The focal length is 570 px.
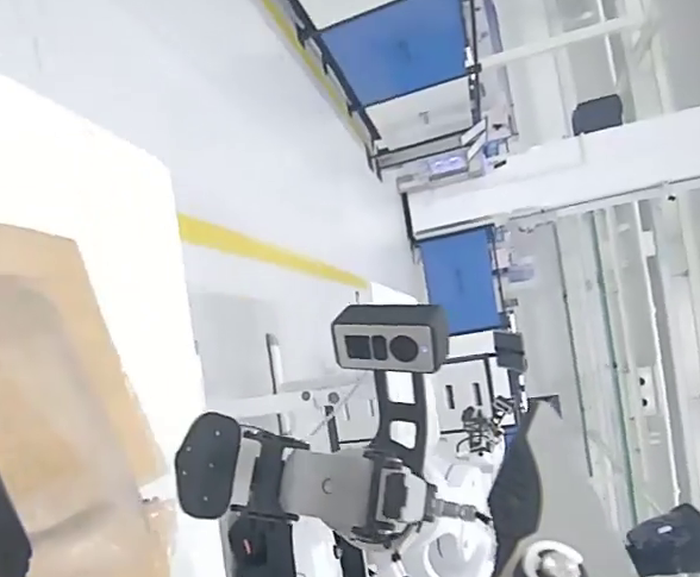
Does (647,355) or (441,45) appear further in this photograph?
(647,355)

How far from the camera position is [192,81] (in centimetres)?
229.8

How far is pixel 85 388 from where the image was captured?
22.9 cm

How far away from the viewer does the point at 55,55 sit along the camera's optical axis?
1.504 m

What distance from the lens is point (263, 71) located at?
3.102m

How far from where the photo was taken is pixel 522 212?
5.735 meters

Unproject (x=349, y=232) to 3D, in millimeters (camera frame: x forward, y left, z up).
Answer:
(4304, 11, 397)

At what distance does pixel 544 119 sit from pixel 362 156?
2.107m

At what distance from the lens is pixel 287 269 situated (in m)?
3.012

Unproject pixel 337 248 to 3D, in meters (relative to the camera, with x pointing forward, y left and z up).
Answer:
(3.946, 0.087, 0.265)

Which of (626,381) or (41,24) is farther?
(626,381)

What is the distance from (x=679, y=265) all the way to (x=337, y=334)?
6.666m

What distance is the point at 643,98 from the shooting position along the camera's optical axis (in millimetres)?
5988

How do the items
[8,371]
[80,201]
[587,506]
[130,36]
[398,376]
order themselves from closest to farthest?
[587,506] → [8,371] → [398,376] → [80,201] → [130,36]

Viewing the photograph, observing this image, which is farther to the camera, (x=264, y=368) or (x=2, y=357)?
(x=264, y=368)

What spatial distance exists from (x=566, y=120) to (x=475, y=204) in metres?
1.147

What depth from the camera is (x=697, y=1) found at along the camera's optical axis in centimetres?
582.3

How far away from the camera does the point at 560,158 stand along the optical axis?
5565 millimetres

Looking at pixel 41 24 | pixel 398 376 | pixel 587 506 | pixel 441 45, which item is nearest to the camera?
pixel 587 506

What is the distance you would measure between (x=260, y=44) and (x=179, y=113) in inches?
45.39

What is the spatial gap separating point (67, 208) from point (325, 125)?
3.760 m

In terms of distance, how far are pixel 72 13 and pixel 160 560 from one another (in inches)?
70.20

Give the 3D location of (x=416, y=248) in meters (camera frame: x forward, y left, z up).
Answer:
(6.470, -0.686, 0.414)
